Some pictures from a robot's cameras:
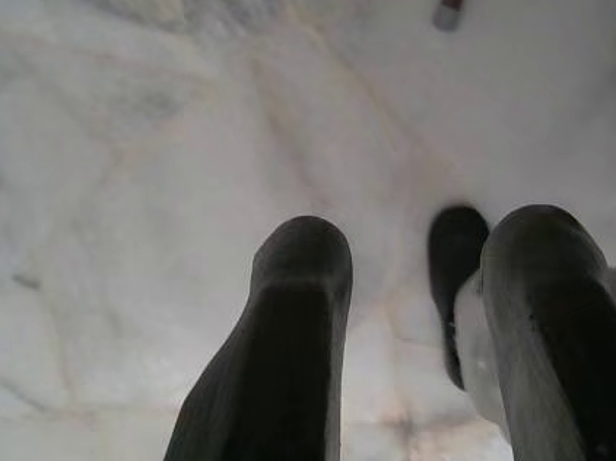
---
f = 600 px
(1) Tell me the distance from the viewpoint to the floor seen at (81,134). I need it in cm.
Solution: 63.1 centimeters from the camera.
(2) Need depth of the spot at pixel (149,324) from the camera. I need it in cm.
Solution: About 63.6 centimeters.
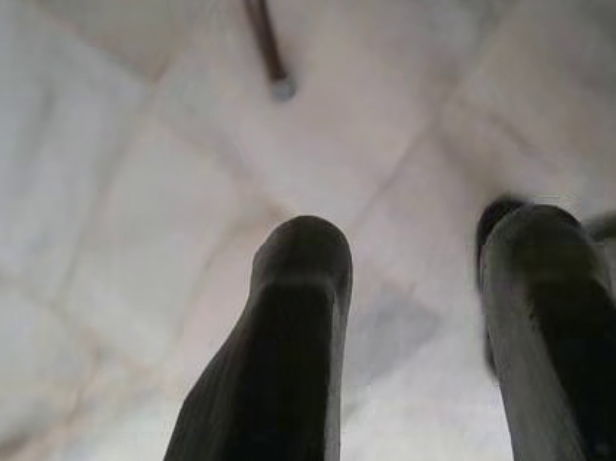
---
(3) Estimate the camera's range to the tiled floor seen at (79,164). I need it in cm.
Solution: Somewhere near 64.9 centimeters.
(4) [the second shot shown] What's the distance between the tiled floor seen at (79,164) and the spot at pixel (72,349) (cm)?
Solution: approx 19.8 centimeters
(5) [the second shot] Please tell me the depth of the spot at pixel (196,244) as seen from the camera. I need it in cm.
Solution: Estimated at 63.0 centimeters.
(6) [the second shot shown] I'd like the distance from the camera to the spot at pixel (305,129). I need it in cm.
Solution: 59.4 centimeters from the camera.
